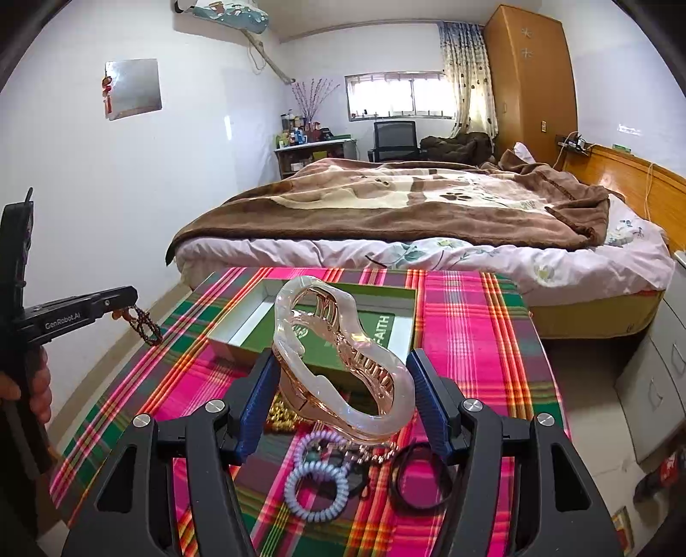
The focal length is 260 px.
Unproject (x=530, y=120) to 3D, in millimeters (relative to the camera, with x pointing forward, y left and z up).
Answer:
(1273, -1401, 1242)

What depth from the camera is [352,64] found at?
2049 mm

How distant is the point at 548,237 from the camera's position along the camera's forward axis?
0.623 metres

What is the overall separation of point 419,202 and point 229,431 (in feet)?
3.260

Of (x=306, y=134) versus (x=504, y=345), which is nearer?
(x=504, y=345)

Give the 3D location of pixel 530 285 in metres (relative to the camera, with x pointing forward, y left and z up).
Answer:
(0.519, -0.458, 0.005)

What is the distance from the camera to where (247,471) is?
0.187 m

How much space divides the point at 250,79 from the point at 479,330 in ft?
8.581

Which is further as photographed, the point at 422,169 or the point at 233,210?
the point at 422,169

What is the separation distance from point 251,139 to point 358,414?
2449mm

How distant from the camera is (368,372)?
11.1 centimetres

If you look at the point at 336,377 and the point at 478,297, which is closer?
the point at 336,377

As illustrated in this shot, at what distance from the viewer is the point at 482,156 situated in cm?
194.0

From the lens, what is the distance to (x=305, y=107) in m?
2.379

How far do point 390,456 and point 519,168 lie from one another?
191.2 cm

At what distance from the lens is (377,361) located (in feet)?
0.353

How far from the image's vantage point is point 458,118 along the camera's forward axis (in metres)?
2.024

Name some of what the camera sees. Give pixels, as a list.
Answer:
- lilac spiral hair tie (315, 493)
- black ring-shaped band (422, 478)
- open green box (240, 339)
